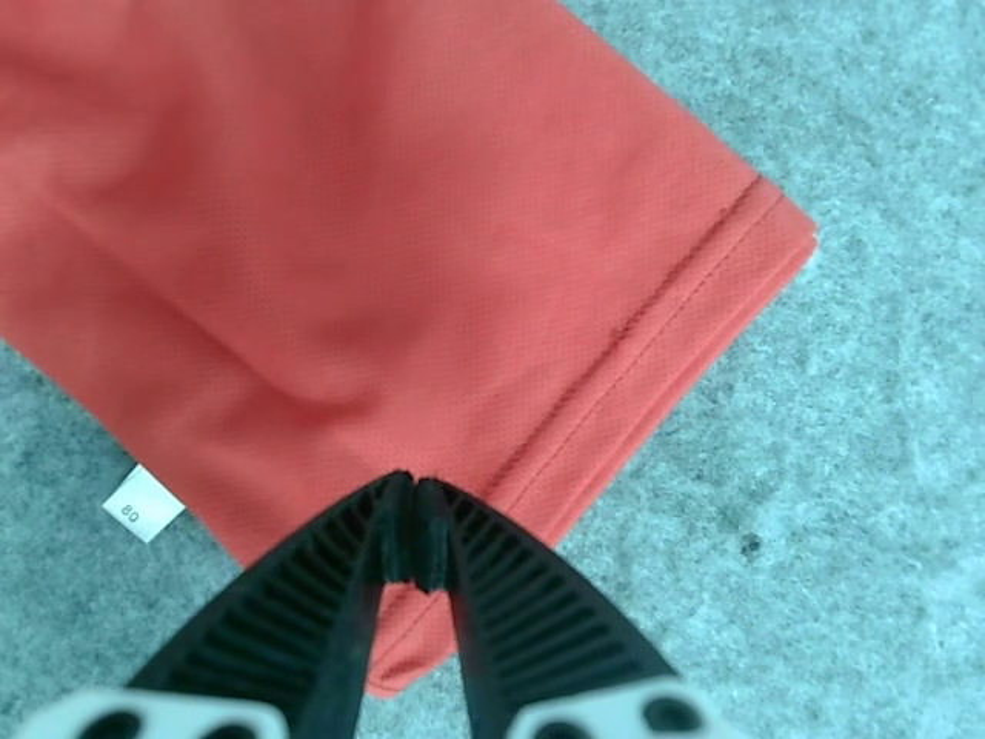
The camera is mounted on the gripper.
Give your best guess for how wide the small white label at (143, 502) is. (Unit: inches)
0.6 inches

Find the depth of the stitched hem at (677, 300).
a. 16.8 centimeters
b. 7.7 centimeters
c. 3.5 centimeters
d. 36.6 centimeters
a.

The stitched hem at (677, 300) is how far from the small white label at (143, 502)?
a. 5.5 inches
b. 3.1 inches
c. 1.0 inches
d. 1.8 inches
a.

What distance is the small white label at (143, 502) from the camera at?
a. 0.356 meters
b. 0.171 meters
b.

